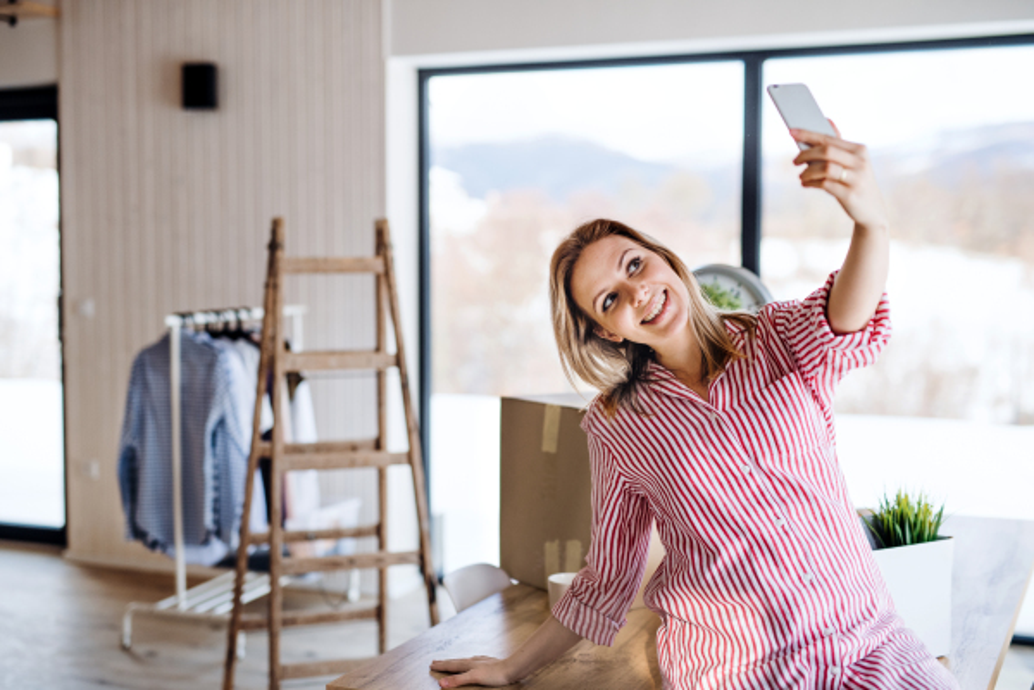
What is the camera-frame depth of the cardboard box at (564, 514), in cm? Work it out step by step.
Opposite edges: (545, 394), (545, 588)
Real span across the line of sight ~ 35.1 cm
Span in pixels = 588 - 394 = 194 px
Focal length ~ 920 px
Depth = focal length * real span / span in pixels = 920 * 35.1 / 194 = 166.5 cm
